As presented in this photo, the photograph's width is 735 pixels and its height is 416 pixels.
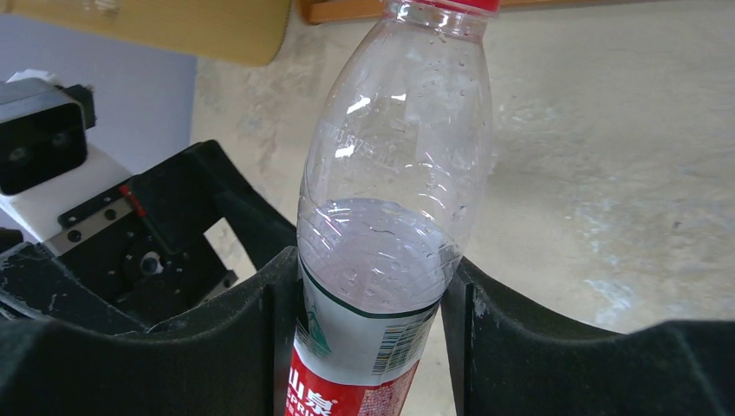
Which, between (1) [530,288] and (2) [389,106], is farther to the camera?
(1) [530,288]

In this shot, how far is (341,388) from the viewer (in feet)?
0.413

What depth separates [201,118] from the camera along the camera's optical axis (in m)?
0.714

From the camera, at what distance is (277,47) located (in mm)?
531

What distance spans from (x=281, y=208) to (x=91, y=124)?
0.351 m

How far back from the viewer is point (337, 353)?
0.118m

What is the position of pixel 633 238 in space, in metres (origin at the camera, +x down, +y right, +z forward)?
(0.018, 0.181, 0.259)

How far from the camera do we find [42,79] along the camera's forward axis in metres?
0.176

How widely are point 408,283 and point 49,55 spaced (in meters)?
0.770

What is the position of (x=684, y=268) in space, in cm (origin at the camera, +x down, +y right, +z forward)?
(3.6, 20.2, 24.0)

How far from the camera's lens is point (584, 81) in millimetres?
277

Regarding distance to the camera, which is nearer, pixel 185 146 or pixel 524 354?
pixel 524 354

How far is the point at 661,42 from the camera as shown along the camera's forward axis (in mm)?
245

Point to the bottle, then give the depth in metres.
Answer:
[394, 173], 0.102 metres

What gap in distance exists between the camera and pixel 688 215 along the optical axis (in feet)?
0.782

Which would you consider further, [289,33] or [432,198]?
[289,33]

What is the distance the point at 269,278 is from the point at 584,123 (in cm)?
26.8

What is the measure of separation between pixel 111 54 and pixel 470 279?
791 millimetres
